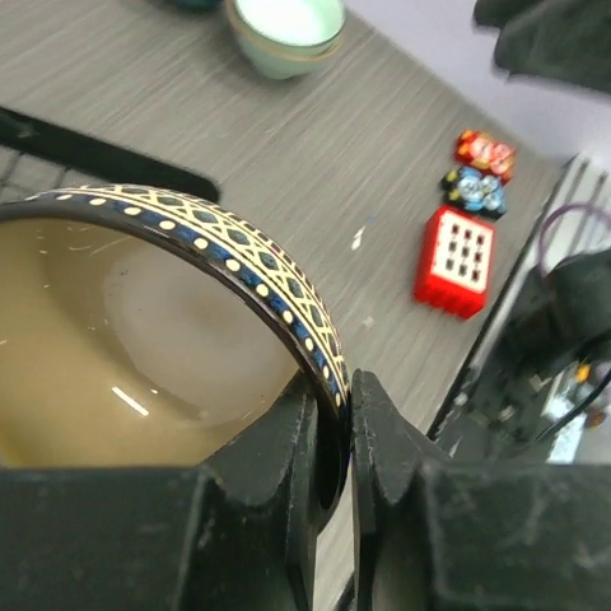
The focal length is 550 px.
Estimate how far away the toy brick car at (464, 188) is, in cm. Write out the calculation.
True size ≈ 7.5 cm
Opposite edges: (442, 181), (504, 202)
Size in pixels = √((504 − 442)² + (202 − 181)²) = 65 px
Depth = focal length × true size / size in pixels = 550 × 7.5 / 65 = 63.5 cm
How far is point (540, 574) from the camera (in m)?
0.030
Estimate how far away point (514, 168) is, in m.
0.671
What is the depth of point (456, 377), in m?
0.521
